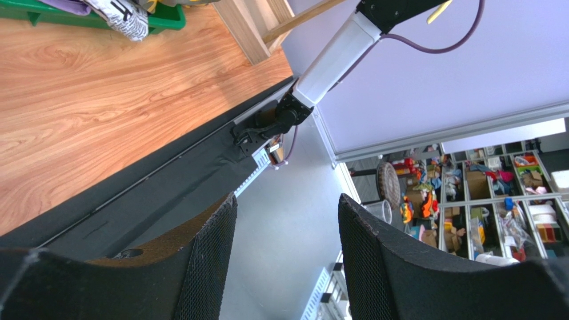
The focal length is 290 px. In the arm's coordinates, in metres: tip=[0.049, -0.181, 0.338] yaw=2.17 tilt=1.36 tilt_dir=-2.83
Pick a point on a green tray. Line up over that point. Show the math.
Green tray: at (169, 16)
Where the gripper would land: (60, 233)
Error right in the image ≈ 0.050 m
Error up in the image ≈ 0.346 m
Image right, in the arm's axes = (cos(yaw), sin(yaw)) = (cos(2.17), sin(2.17)) = (-0.564, 0.826)
Image up, in the arm's axes = (-sin(yaw), cos(yaw)) = (-0.826, -0.564)
Move = error right * image right + error up * image up = 0.050 * (-0.564, 0.826) + 0.346 * (-0.826, -0.564) = (-0.314, -0.154) m
Goal = tip + move = (0.049, -0.181) + (-0.314, -0.154) = (-0.265, -0.335) m
Distance to move = sqrt((-0.314)^2 + (-0.154)^2) = 0.350 m
Lined up before moving (within 0.02 m)? 0.350 >= 0.02, so no
